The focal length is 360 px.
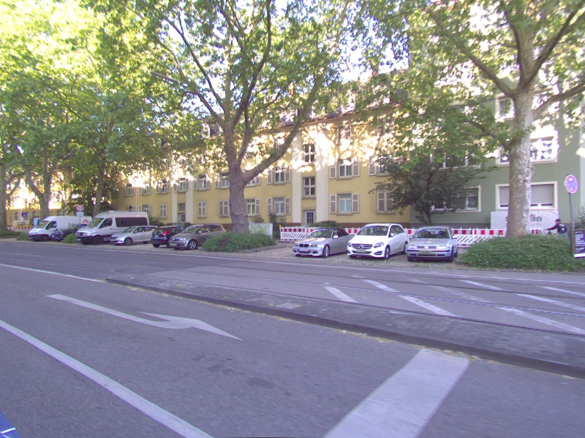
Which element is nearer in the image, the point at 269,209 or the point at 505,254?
the point at 505,254

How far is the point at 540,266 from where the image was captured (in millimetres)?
12753

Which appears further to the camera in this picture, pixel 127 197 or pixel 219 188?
pixel 127 197

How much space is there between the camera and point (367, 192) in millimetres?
29951

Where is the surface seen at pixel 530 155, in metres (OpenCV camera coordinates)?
(9.59, -2.49, 15.44)

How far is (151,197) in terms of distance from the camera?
44684 mm

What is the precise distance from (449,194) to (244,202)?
12990mm

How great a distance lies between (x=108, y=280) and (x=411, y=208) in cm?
2313

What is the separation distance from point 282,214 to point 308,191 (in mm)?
3556

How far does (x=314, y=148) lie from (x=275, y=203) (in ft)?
20.9

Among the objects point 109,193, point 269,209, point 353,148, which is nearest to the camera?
point 353,148

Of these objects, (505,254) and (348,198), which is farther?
(348,198)

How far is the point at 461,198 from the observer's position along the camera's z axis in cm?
2279

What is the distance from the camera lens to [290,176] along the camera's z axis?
33821 mm

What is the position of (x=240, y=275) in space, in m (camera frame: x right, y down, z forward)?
(-1.49, 1.56, 10.25)

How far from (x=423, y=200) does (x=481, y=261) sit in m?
8.67

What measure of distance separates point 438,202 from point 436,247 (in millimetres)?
9275

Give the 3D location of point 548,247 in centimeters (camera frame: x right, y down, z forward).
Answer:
(878, 95, 1321)

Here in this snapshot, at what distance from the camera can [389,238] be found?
54.7 ft

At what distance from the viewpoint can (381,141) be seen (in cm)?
2938

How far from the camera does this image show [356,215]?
30426mm

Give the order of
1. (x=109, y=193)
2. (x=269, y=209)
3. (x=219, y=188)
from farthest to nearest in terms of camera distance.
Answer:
(x=109, y=193)
(x=219, y=188)
(x=269, y=209)

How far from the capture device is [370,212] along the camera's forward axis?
29749 millimetres
